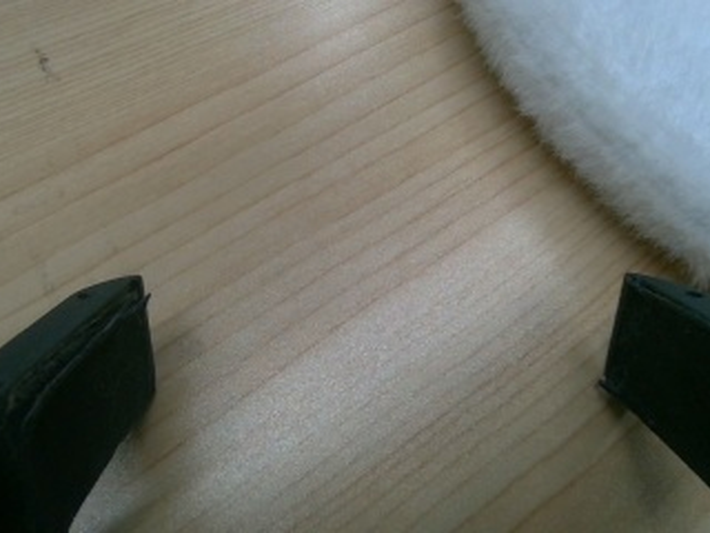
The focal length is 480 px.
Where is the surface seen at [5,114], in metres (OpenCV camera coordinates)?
(-0.097, -0.042, 0.128)

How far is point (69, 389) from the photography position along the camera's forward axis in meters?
0.062

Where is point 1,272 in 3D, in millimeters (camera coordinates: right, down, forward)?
(-82, 1, 106)

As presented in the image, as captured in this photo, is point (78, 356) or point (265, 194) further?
point (265, 194)

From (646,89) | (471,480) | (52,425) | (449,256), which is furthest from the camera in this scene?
(646,89)

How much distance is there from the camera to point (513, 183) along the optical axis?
121 mm

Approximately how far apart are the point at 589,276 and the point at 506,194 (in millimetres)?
27

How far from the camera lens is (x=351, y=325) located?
0.339ft

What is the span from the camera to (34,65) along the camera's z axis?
0.448ft

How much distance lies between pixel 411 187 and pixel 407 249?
17mm

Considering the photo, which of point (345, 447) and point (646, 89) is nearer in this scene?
point (345, 447)

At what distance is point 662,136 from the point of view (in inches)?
5.11

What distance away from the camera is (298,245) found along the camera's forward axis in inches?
4.40

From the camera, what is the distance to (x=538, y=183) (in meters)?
0.122

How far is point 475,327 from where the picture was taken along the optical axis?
0.342 feet

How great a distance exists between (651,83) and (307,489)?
5.37 inches

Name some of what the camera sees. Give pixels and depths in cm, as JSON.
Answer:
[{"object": "beanie", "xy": [657, 123], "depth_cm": 13.2}]

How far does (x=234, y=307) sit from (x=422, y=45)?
9.6 centimetres
